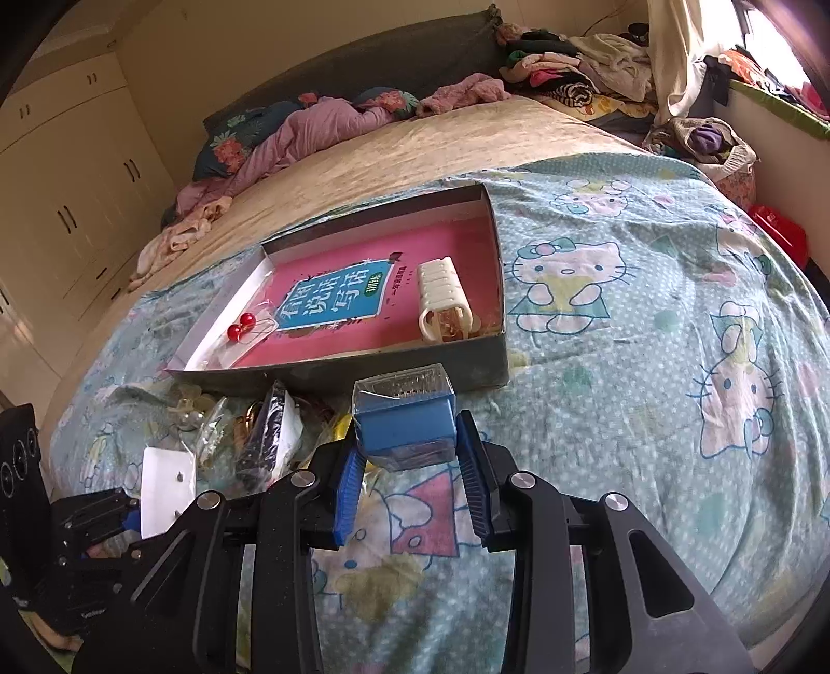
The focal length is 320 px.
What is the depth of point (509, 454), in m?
0.089
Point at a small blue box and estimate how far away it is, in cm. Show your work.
Pixel: (404, 412)
Edge pixels: (356, 430), (455, 410)
Size in the image = √((455 − 356)² + (430 − 410)²) = 101 px
Physical size ≈ 3.2 cm
Distance from the camera = focal length × physical size ÷ size in the image = 320 × 3.2 ÷ 101 = 10.1 cm
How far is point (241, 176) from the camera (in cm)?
123.6
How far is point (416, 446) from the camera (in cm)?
9.8
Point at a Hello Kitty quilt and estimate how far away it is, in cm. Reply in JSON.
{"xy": [669, 345], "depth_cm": 15.0}
